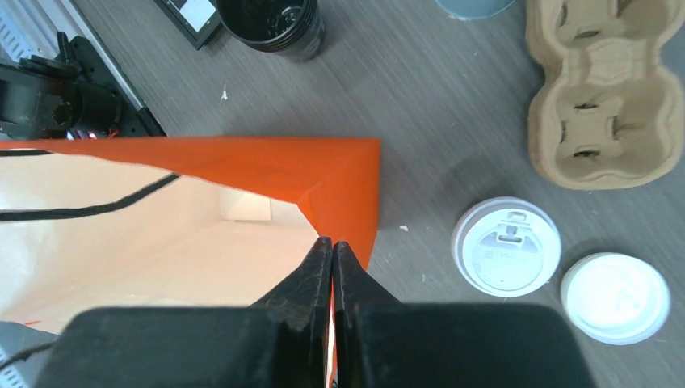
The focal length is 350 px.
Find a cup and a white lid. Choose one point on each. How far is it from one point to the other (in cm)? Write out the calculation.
Cup: pixel (296, 36), depth ≈ 31.7 cm
White lid: pixel (615, 288), depth ≈ 35.7 cm
Difference across the image ≈ 40.4 cm
Depth difference = 35.7 − 31.7 = 4.0 cm
Total distance = √(difference across the image² + depth difference²) = √(40.4² + 4.0²) = 40.6 cm
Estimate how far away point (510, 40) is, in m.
0.37
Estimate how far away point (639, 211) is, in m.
0.37
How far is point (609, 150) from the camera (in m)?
0.33
